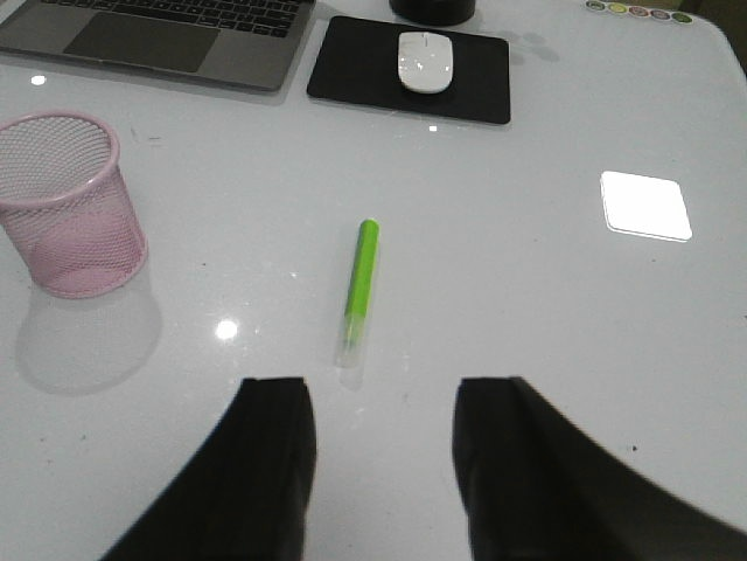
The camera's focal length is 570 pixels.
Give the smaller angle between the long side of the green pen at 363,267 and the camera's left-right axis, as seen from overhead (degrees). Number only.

83

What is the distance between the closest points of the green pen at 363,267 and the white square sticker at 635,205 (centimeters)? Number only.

20.5

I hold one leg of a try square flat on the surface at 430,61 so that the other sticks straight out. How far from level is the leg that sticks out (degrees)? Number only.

84

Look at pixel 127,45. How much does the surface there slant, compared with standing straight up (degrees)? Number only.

90

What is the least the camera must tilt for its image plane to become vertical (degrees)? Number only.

53

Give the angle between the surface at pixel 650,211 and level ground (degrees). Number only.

1

